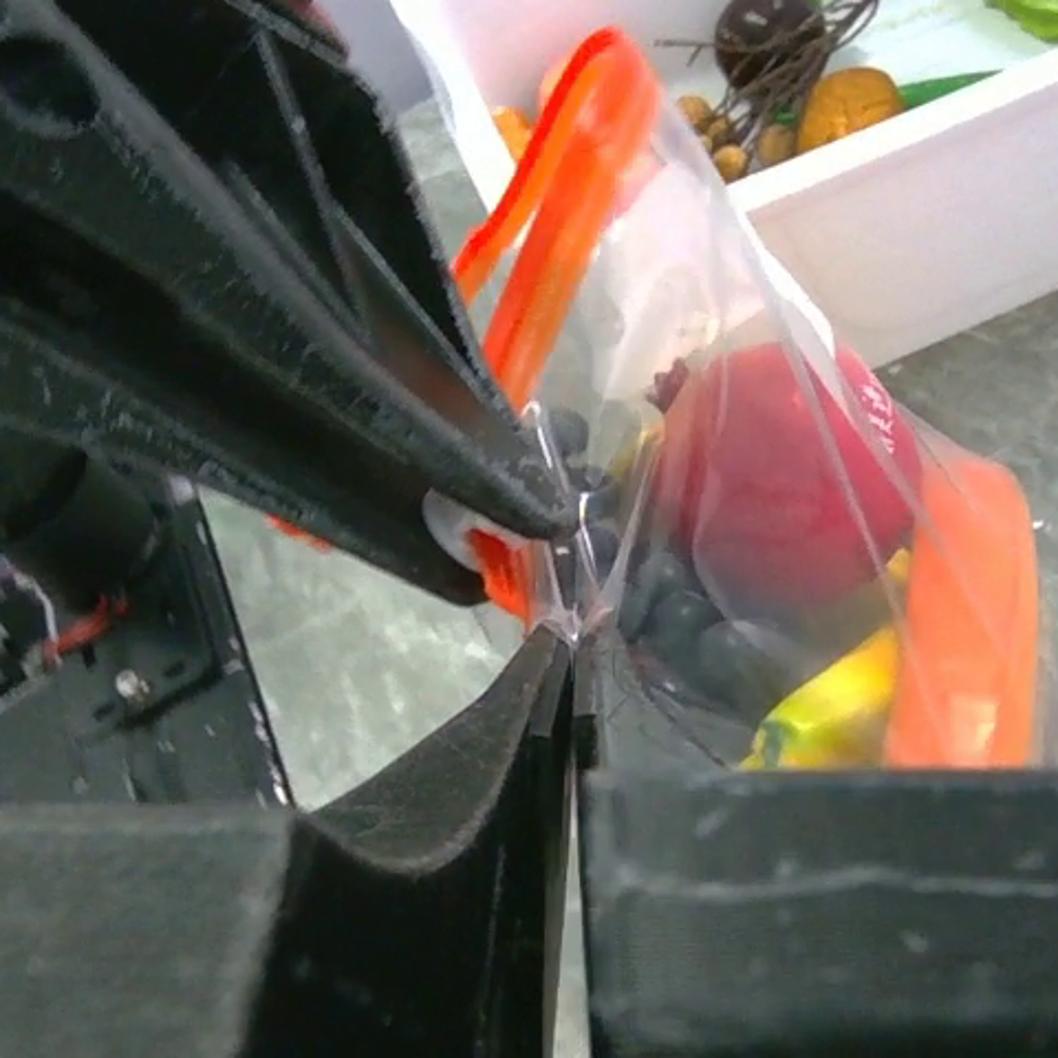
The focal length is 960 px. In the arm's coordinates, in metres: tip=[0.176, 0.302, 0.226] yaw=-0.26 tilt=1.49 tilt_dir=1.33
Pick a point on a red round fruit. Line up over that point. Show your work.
Red round fruit: pixel (781, 497)
Where the gripper would land: (577, 644)
Gap right in the picture: about 0.034 m
Gap up in the picture: about 0.039 m
Picture right, in the arm's axes = (cos(yaw), sin(yaw)) = (cos(-0.26), sin(-0.26)) = (0.966, -0.257)
Picture up, in the arm's axes = (-sin(yaw), cos(yaw)) = (0.257, 0.966)
Move = gap right * picture right + gap up * picture up = 0.034 * (0.966, -0.257) + 0.039 * (0.257, 0.966) = (0.043, 0.029) m
New position = tip + move = (0.176, 0.302) + (0.043, 0.029) = (0.219, 0.331) m
Length of the move = sqrt(0.043^2 + 0.029^2) = 0.052 m
Lined up to begin with (within 0.02 m)? 0.052 >= 0.02, so no
